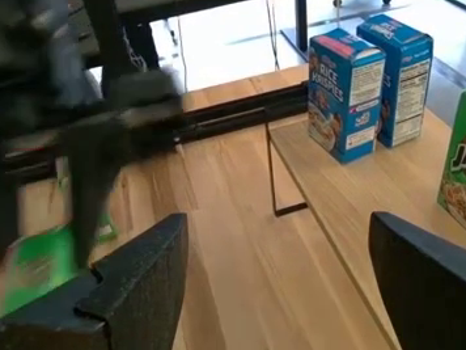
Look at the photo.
As a diptych made by cutting this image in two, which panel shows the blue box @ (x=344, y=59), left or right? Answer in JSON.
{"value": "right"}
Is the left half of the image free of the blue box @ (x=344, y=59)? Answer in JSON.
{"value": "yes"}
